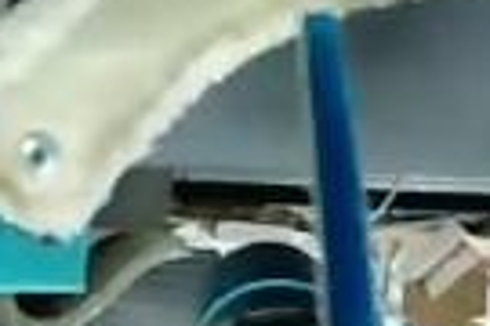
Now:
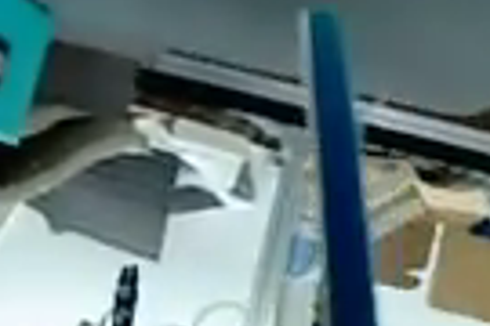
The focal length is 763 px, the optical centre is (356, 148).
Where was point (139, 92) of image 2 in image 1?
[176, 203]
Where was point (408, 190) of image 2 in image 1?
[458, 244]
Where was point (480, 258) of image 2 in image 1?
out of view
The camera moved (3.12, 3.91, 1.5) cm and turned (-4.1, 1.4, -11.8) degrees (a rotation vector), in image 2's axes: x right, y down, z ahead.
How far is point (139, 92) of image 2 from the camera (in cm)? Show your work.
In image 1: (176, 203)
Lens distortion: too large to triangulate
Estimated depth ≈ 152.6 cm
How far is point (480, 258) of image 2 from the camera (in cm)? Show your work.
In image 1: out of view, so can't triangulate
Estimated depth ≈ 191.5 cm
